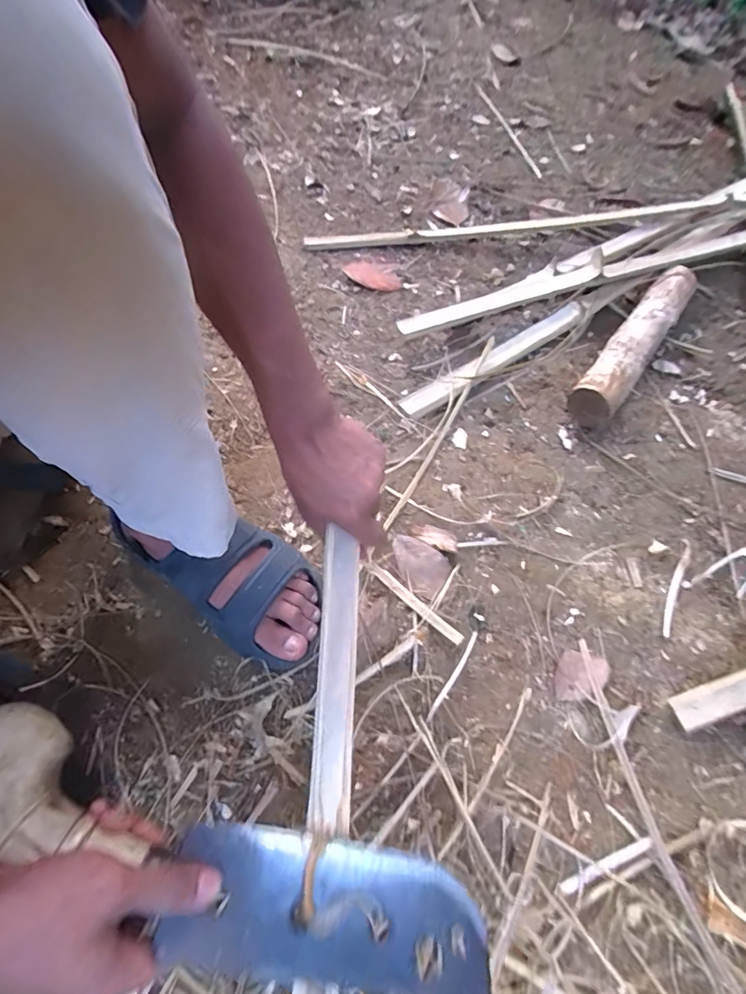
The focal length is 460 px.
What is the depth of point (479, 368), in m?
0.64
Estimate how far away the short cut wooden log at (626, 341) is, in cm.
65.2
